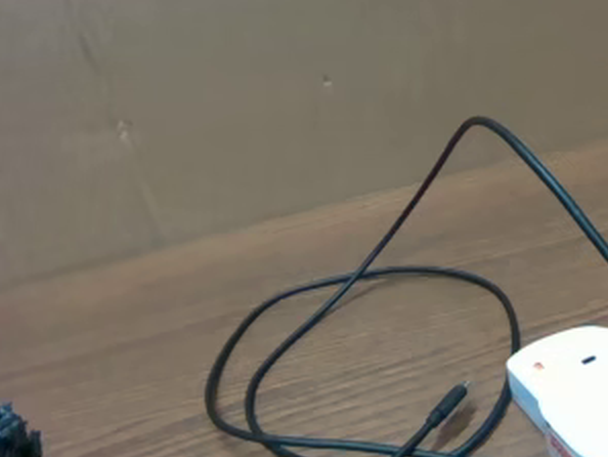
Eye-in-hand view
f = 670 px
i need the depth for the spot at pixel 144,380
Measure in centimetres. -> ~46.7 centimetres.
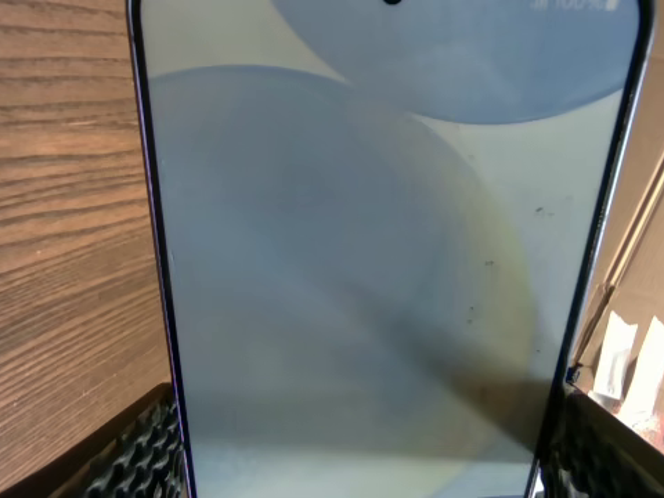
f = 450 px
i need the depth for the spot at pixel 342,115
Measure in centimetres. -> ~6.8 centimetres.
